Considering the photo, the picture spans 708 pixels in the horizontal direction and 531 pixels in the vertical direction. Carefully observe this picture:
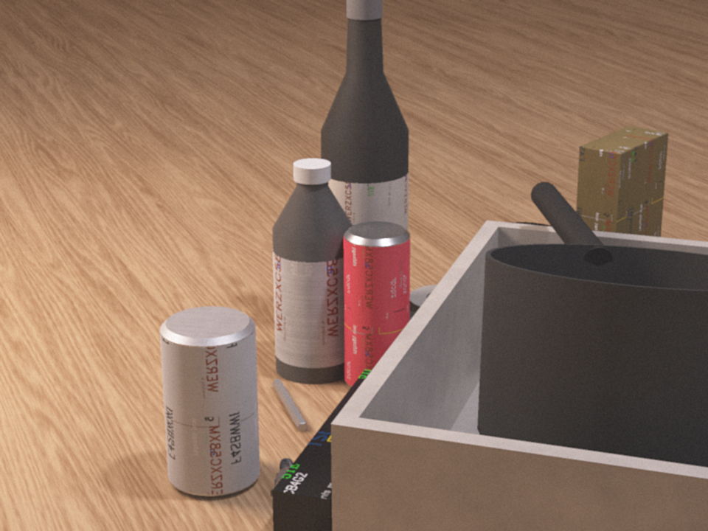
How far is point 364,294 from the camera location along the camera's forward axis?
3.658 ft

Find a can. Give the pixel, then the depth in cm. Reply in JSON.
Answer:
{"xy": [210, 400], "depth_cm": 96.0}

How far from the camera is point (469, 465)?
2.665 ft

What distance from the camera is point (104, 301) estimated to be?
52.96 inches

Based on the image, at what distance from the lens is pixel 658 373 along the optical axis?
2.657ft

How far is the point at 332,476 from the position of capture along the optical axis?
33.23 inches

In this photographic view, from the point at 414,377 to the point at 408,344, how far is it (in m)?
0.028

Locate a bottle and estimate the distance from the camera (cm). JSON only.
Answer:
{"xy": [310, 279], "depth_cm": 113.5}

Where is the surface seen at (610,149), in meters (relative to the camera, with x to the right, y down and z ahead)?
(0.213, -0.096, 1.170)

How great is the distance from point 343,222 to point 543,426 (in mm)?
347

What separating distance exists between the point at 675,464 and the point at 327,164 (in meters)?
0.448

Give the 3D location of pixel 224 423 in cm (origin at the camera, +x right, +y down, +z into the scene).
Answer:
(-8.9, 10.9, 96.9)

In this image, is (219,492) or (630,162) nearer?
(219,492)

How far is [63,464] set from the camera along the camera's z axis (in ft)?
3.405

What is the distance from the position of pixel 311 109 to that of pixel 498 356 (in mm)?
1225

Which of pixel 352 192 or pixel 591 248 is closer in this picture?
pixel 591 248

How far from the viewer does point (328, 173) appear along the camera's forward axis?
3.714ft

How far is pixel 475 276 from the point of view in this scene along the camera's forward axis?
110.8 centimetres

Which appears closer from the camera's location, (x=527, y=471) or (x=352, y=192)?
(x=527, y=471)
